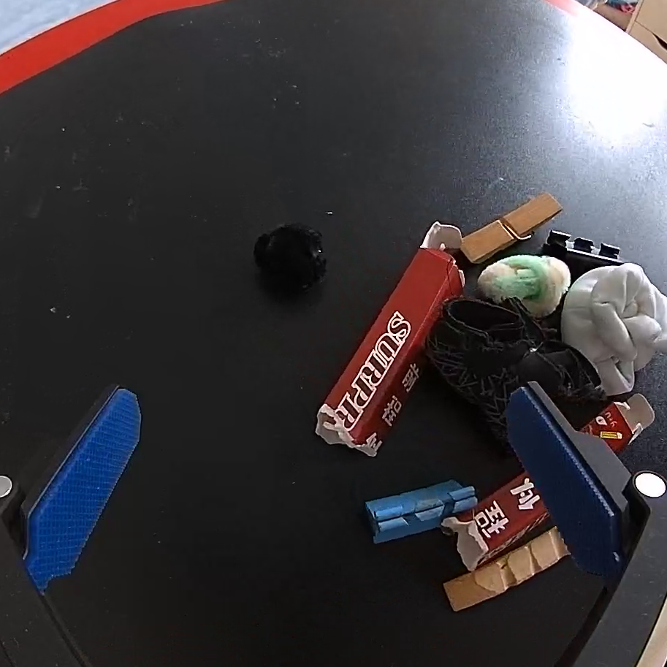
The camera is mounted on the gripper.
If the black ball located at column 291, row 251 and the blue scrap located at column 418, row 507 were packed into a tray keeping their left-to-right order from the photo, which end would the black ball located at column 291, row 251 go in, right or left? left
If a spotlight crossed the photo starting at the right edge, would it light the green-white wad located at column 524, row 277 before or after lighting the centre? before
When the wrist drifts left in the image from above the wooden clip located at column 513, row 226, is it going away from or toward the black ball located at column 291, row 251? toward
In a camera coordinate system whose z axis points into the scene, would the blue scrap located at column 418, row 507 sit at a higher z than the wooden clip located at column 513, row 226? no
